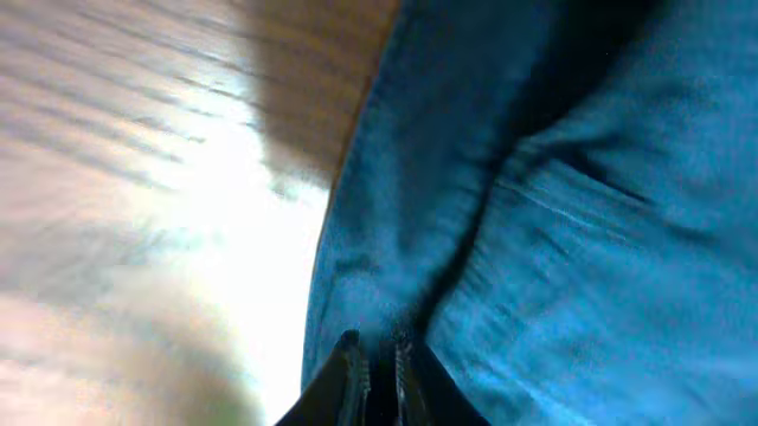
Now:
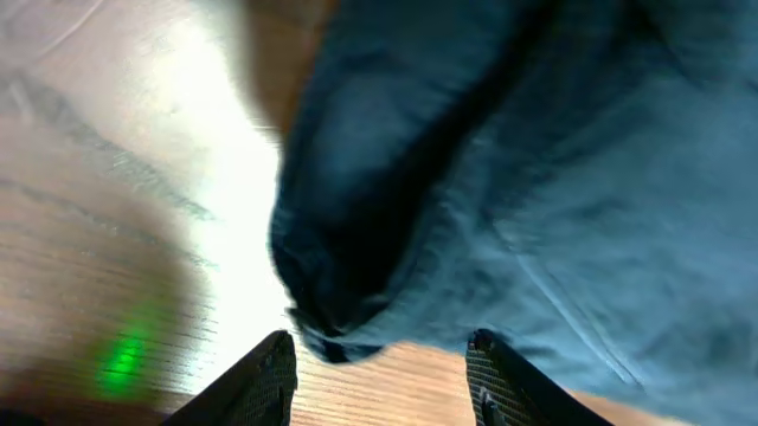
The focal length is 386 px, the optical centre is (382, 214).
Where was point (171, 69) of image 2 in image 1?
[217, 291]
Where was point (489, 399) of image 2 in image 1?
on the gripper
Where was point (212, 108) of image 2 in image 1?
[249, 309]
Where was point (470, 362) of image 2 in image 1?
on the gripper
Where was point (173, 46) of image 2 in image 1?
[217, 277]
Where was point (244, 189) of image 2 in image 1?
[281, 358]
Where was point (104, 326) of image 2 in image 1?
out of view
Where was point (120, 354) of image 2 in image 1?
out of view
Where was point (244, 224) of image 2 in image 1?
[286, 381]
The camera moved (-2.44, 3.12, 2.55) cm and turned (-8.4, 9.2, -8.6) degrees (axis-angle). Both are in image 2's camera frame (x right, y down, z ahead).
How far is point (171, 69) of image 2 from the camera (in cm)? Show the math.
In image 1: (217, 291)
Lens distortion: small
Without the rotation = (217, 291) rotated by (8.4, -9.2, 8.6) degrees = (134, 206)
Shift in y = 206 - 69 = 137 px
Pixels from centre = 206 - 214 = -8 px
Depth = (focal length × move down - pixels from centre × move ahead) / shift = (386 × 3.12 - (-8) × 2.55) / 137 = (1204.32 - (-20.4)) / 137 = 1224.72 / 137 = 8.9 cm
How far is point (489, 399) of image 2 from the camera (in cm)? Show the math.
In image 1: it moves with the camera, so can't triangulate
Depth by eye ≈ 7.8 cm
